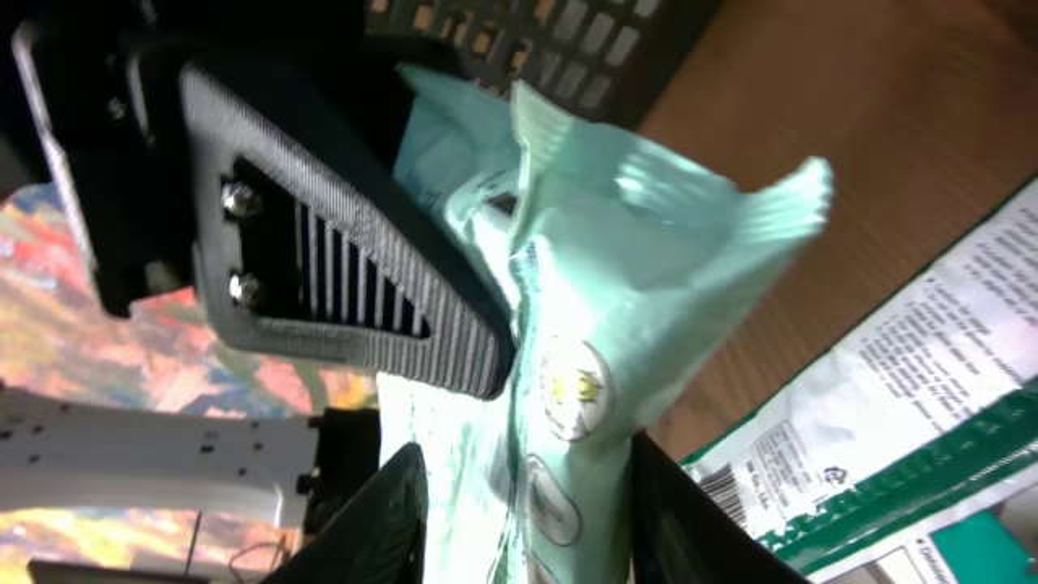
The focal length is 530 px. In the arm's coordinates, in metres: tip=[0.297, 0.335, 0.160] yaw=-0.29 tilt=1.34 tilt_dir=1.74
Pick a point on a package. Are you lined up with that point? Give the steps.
Package: at (881, 451)
Spot straight below the gripper: (985, 560)
Gap right in the image ≈ -0.018 m
Gap up in the image ≈ 0.039 m
Image right, in the arm's axes = (cos(yaw), sin(yaw)) = (cos(-0.29), sin(-0.29)) = (0.958, -0.286)
Image up, in the arm's axes = (-sin(yaw), cos(yaw)) = (0.286, 0.958)
Move = gap right × image right + gap up × image up = -0.018 × (0.958, -0.286) + 0.039 × (0.286, 0.958) = (-0.006, 0.043) m
New position = tip + move = (0.297, 0.335) + (-0.006, 0.043) = (0.291, 0.378) m
Length of the move = √((-0.006)² + 0.043²) = 0.043 m
Lined up (within 0.02 m)? 0.043 ≥ 0.02, so no
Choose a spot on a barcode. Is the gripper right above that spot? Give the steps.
Barcode: at (719, 480)
Spot straight below the gripper: (985, 560)
Gap right in the image ≈ -0.098 m
Gap up in the image ≈ 0.049 m
Image right, in the arm's axes = (cos(yaw), sin(yaw)) = (cos(-0.29), sin(-0.29)) = (0.958, -0.286)
Image up, in the arm's axes = (-sin(yaw), cos(yaw)) = (0.286, 0.958)
Move = gap right × image right + gap up × image up = -0.098 × (0.958, -0.286) + 0.049 × (0.286, 0.958) = (-0.080, 0.075) m
New position = tip + move = (0.297, 0.335) + (-0.080, 0.075) = (0.217, 0.410) m
Length of the move = √((-0.080)² + 0.075²) = 0.110 m
Lined up (within 0.02 m)? 0.110 ≥ 0.02, so no
